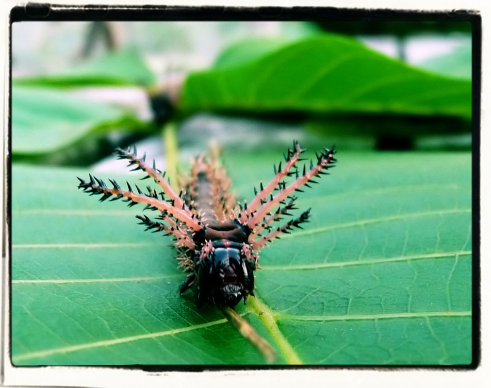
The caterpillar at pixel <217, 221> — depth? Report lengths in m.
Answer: 0.058 m
